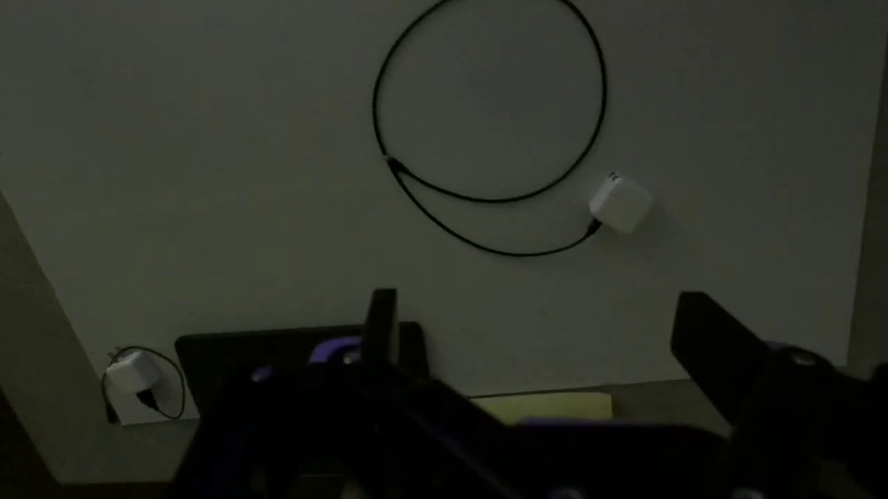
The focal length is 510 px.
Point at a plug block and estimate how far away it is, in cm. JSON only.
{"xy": [623, 203], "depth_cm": 47.8}
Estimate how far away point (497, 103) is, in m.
0.485
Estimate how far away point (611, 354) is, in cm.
57.7
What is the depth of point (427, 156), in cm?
51.2
